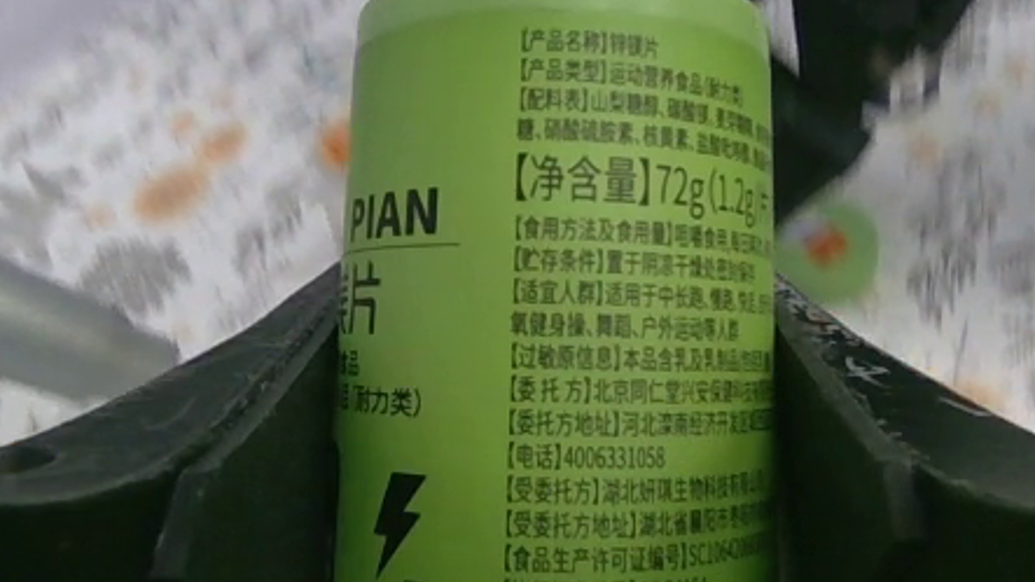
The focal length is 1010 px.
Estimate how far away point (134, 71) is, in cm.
63.4
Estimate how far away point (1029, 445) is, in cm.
8.1
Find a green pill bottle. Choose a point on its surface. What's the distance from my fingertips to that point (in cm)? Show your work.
Where the fingertips would meet: at (555, 280), depth: about 14.9 cm
Green pill bottle: at (554, 276), depth: about 9.4 cm
Forward = object depth - fingertip depth = 9.4 - 14.9 = -5.5 cm
Right of the fingertips: about 0.1 cm
Down from the fingertips: about -0.7 cm
Distance = sqrt(forward^2 + right^2 + down^2) = sqrt((-5.5)^2 + 0.1^2 + (-0.7)^2) = 5.5 cm
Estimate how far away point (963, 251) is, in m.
0.429
